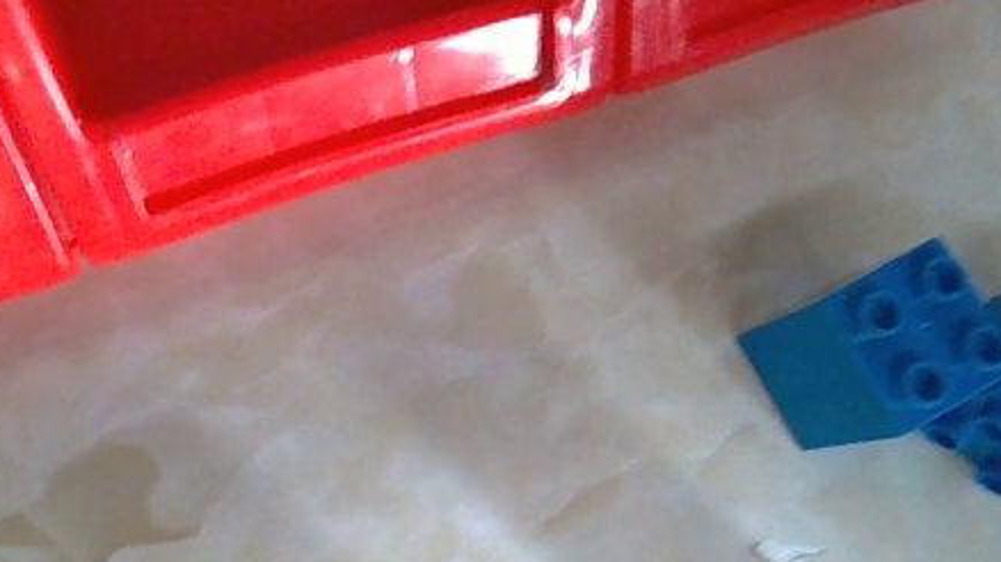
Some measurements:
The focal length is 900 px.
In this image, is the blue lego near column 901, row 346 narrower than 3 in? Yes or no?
yes
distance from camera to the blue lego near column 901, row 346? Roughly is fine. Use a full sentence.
The blue lego near column 901, row 346 is at a depth of 7 in.
